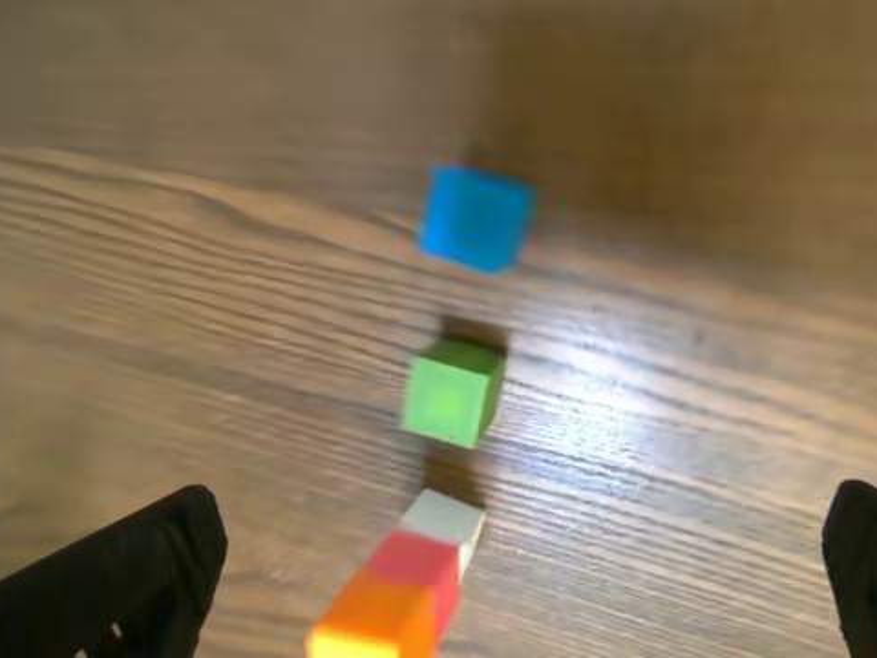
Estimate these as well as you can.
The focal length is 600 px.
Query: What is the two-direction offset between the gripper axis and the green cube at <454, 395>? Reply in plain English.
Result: The sideways and vertical offset from the gripper's axis to the green cube at <454, 395> is 1.8 centimetres to the left and 3.1 centimetres down.
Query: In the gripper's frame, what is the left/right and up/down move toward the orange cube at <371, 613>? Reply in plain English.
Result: To aim the arm at the orange cube at <371, 613>, jog it 3.8 centimetres to the left and 7.3 centimetres down.
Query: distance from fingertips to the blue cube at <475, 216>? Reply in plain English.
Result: Measured from the fingertips, the blue cube at <475, 216> is 9.8 centimetres away.
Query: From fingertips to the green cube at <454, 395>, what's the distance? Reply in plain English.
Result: Right now, the green cube at <454, 395> is 9.0 centimetres from the gripper tips.
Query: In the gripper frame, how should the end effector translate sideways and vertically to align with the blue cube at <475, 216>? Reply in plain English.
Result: Aligning the claw with the blue cube at <475, 216> in the tool frame takes 1.1 centimetres to the left and 2.2 centimetres up.
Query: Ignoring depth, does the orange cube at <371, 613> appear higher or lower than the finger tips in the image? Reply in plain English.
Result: The orange cube at <371, 613> is lower in the image.
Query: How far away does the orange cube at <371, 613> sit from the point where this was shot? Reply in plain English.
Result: The distance from the camera to the orange cube at <371, 613> is 16.6 centimetres.
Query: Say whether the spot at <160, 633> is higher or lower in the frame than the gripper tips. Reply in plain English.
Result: In the frame, the spot at <160, 633> appears lower than the gripper tips.
